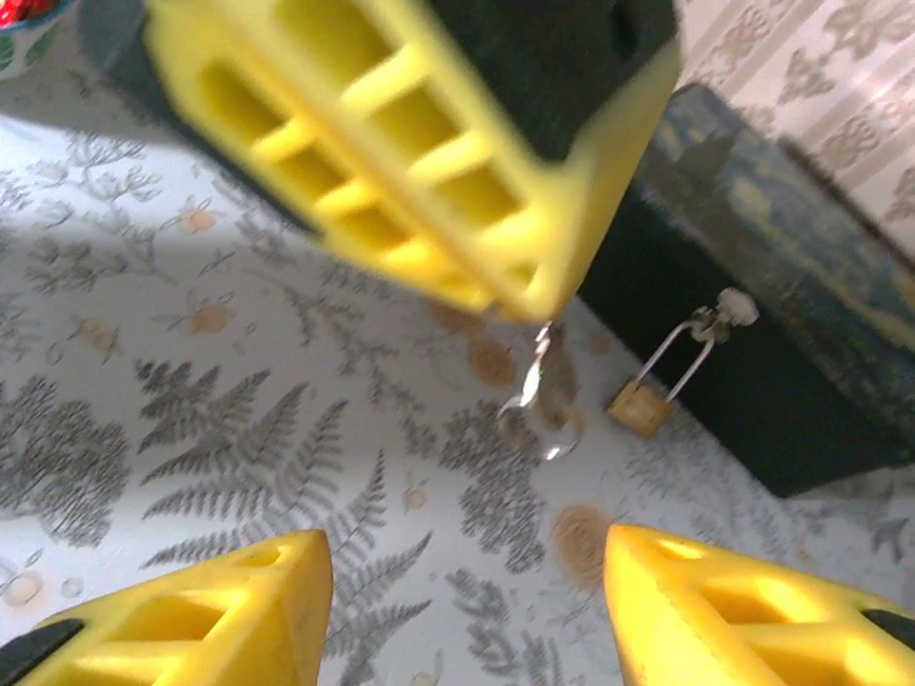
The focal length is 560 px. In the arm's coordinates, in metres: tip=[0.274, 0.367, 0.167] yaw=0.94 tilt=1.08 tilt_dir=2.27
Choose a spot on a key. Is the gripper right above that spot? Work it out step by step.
Key: pixel (535, 375)
Where the gripper would land: (305, 644)
Error right in the image ≈ 0.105 m
Error up in the image ≈ 0.134 m
Image right, in the arm's axes = (cos(yaw), sin(yaw)) = (cos(0.94), sin(0.94)) = (0.590, 0.808)
Image up, in the arm's axes = (-sin(yaw), cos(yaw)) = (-0.808, 0.590)
Move = error right × image right + error up × image up = 0.105 × (0.590, 0.808) + 0.134 × (-0.808, 0.590) = (-0.046, 0.164) m
Goal = tip + move = (0.274, 0.367) + (-0.046, 0.164) = (0.228, 0.531) m
Distance to move = √((-0.046)² + 0.164²) = 0.170 m
Lined up (within 0.02 m)? 0.170 ≥ 0.02, so no
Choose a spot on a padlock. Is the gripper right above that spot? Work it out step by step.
Padlock: pixel (641, 405)
Where the gripper would land: (305, 644)
Error right in the image ≈ 0.166 m
Error up in the image ≈ 0.121 m
Image right, in the arm's axes = (cos(yaw), sin(yaw)) = (cos(0.94), sin(0.94)) = (0.590, 0.808)
Image up, in the arm's axes = (-sin(yaw), cos(yaw)) = (-0.808, 0.590)
Move = error right × image right + error up × image up = 0.166 × (0.590, 0.808) + 0.121 × (-0.808, 0.590) = (0.000, 0.206) m
Goal = tip + move = (0.274, 0.367) + (0.000, 0.206) = (0.274, 0.573) m
Distance to move = √(0.000² + 0.206²) = 0.206 m
Lined up (within 0.02 m)? 0.206 ≥ 0.02, so no
